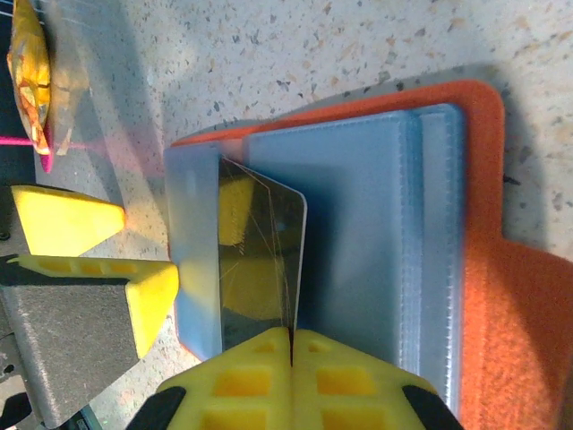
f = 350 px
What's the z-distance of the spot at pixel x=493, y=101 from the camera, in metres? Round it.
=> 0.07 m
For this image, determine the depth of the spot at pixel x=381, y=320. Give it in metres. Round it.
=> 0.08 m
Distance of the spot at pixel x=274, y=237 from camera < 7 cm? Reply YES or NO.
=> NO
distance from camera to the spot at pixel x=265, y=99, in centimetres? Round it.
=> 12 cm
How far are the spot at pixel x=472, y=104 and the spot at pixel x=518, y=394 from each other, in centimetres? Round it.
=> 6 cm
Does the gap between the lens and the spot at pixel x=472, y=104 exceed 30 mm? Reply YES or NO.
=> YES
